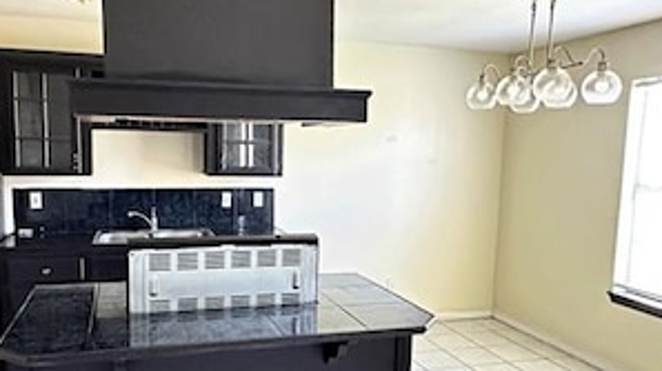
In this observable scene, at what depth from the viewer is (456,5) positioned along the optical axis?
3.63 meters

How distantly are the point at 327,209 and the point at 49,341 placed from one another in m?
3.10

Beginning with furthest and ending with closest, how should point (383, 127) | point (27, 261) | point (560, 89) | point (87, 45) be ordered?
point (383, 127) → point (87, 45) → point (27, 261) → point (560, 89)

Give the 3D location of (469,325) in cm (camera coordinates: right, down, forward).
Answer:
(121, 125, 526)

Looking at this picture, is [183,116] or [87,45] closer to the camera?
[183,116]

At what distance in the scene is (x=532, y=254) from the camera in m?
5.04

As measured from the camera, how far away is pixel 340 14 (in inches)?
154

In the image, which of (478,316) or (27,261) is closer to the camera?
(27,261)

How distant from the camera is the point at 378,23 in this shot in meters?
4.20

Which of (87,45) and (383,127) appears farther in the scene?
(383,127)

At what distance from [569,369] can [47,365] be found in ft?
11.9

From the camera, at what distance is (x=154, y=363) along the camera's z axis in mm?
2151

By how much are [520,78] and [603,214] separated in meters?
1.89

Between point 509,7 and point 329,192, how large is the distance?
1.98m

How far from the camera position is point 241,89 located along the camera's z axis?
214cm

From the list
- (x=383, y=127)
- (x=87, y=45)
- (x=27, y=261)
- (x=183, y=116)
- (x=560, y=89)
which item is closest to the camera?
(x=183, y=116)

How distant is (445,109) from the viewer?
522 cm

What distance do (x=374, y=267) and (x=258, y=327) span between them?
298cm

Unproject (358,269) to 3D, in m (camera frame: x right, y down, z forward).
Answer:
(0.23, 0.73, 5.04)

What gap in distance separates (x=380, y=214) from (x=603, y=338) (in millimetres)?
1911

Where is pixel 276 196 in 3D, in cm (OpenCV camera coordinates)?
(-44, 10, 475)

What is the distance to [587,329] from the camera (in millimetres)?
4411

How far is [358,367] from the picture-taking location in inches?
95.2
